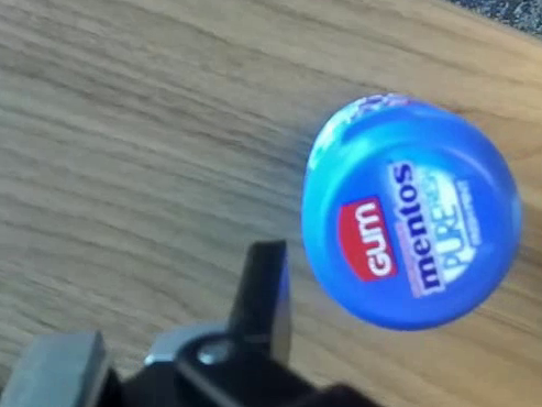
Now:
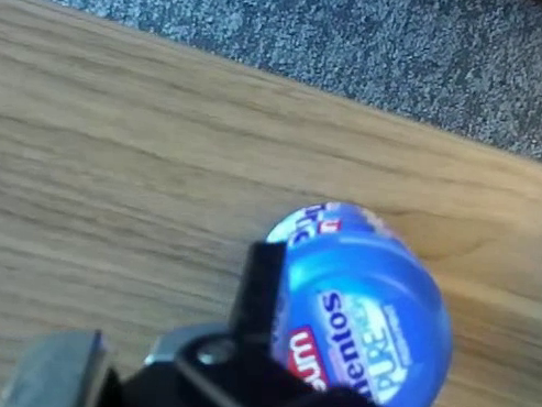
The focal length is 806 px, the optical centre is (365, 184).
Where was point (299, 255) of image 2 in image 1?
[368, 125]
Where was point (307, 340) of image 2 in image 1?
[374, 211]
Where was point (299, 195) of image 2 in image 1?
[359, 86]
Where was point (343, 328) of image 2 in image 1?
[412, 201]
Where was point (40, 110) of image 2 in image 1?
out of view
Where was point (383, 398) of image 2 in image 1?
[449, 276]
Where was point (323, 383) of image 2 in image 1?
[387, 260]
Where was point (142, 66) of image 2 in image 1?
out of view
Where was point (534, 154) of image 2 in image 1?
out of view
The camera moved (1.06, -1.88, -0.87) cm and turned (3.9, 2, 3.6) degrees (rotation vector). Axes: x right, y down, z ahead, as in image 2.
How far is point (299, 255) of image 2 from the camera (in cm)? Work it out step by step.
Match in image 1: (368, 125)
Lens distortion: small
With the camera's turn undone = (368, 125) rotated by (-3.9, -2, -3.6) degrees = (338, 181)
Parallax in y = 181 − 255 = -74 px
Pixels from centre = 181 − 184 = -3 px
Depth = (focal length × move down − pixels from centre × move ahead) ÷ parallax = (806 × (-1.88) − (-3) × (-0.87)) ÷ (-74) = (-1515.28 − 2.61) ÷ (-74) = -1517.89 ÷ (-74) = 20.5 cm
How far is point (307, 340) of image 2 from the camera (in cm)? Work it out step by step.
Match in image 1: (374, 211)
Lens distortion: small
With the camera's turn undone = (374, 211) rotated by (-3.9, -2, -3.6) degrees = (349, 266)
Parallax in y = 266 − 340 = -74 px
Pixels from centre = 266 − 184 = 82 px
Depth = (focal length × move down − pixels from centre × move ahead) ÷ parallax = (806 × (-1.88) − 82 × (-0.87)) ÷ (-74) = (-1515.28 − (-71.34)) ÷ (-74) = -1443.94 ÷ (-74) = 19.5 cm
